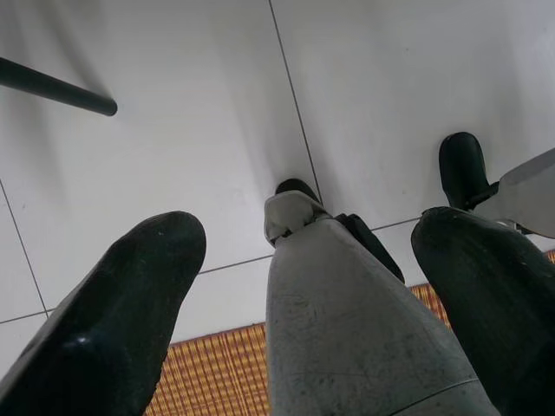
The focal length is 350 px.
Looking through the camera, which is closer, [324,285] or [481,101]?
[324,285]

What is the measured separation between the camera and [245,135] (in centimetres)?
59.9

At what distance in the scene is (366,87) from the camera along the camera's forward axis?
1.920ft

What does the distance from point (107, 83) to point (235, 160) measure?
0.821ft

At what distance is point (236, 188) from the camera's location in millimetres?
609

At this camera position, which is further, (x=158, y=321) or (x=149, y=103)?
(x=149, y=103)

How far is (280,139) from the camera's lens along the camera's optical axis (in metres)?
0.598

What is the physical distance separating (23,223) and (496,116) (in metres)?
0.845

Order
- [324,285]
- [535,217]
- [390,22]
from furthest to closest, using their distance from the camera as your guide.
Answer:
[390,22] → [535,217] → [324,285]

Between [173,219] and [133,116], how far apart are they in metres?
0.577

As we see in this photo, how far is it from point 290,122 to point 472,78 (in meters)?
0.307

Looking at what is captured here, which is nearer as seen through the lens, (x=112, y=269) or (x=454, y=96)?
(x=112, y=269)

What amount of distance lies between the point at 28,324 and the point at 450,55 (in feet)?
2.927

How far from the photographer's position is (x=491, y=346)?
7.0cm

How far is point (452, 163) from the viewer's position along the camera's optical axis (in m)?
0.580

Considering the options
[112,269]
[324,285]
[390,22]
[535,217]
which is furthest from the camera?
[390,22]

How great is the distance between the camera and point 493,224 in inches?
3.15

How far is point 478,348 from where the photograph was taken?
0.246 feet

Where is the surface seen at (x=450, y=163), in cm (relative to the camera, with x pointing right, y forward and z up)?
(28.0, 58.1, 7.1)

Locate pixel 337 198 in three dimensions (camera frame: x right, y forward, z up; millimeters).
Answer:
(97, 606, 15)

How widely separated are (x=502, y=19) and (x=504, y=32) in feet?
0.067

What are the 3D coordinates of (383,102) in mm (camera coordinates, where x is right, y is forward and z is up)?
(171, 588, 173)

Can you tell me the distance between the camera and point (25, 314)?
0.650m
